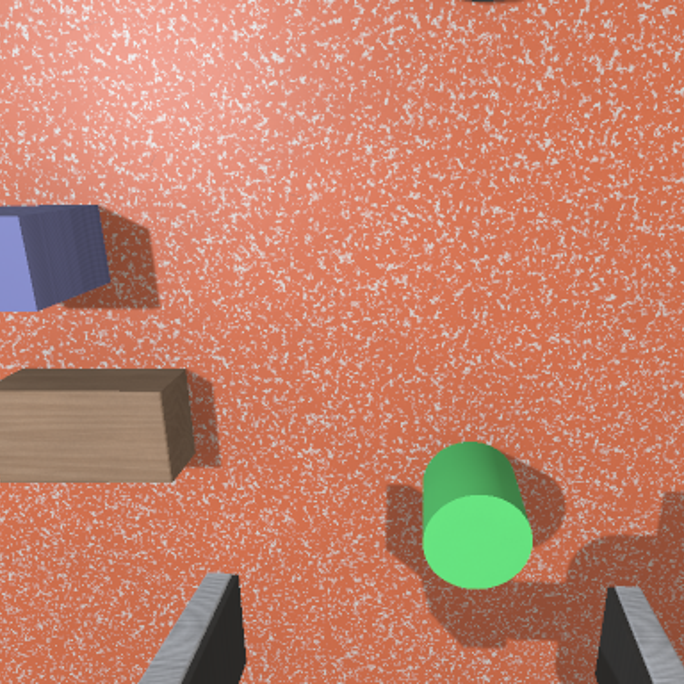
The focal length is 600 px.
[request] Is the gripper more to the left than the block located at (89, 424) is? (yes/no)
[reply] No
[request] where's the block located at (32, 255) from the tool tip, lateral vertical and depth
Use a full sentence.
[reply] My fingers reach the block located at (32, 255) once I move 0.096 metres to the left, 0.073 metres up and 0.039 metres forward.
[request] Before grasping, in my camera's picture, do I need to go up or down to point straight at the block located at (89, 424)? Use a full sentence.
[reply] In image space, the end effector points at the block located at (89, 424) after moving up.
[request] Compute the displacement from the fingertips to the surface at (70, 392) in the end-effector frame. Use a full sentence.
[reply] Using the gripper's own axes, the move from the fingertips to the surface at (70, 392) is 0.102 metres to the left, 0.031 metres up and 0.052 metres forward.
[request] Going 0.04 metres along the direction the fingers point: short of the block located at (89, 424) still? (yes/no)
[reply] Yes
